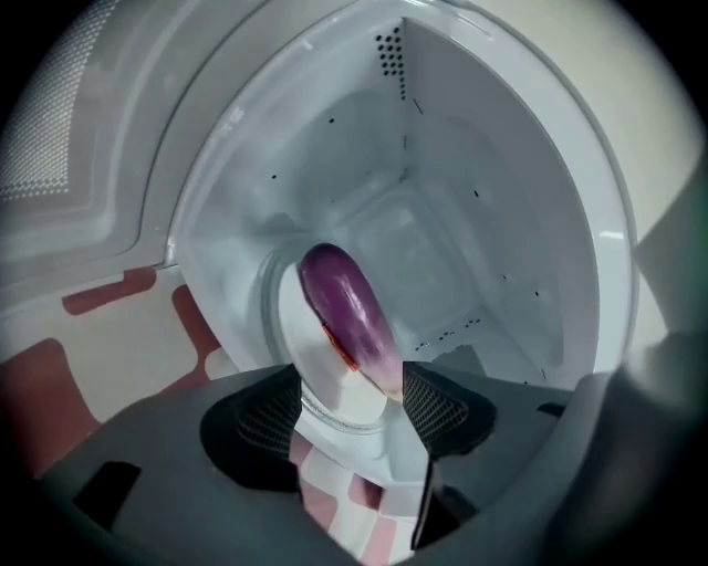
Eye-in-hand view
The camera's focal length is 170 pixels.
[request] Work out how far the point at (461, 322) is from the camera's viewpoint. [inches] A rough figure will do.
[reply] 11
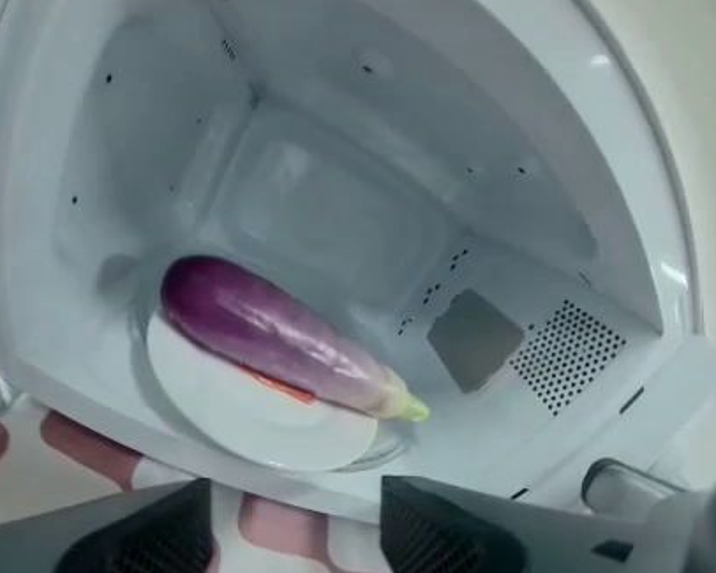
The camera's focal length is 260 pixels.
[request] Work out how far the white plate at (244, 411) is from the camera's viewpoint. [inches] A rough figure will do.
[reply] 5
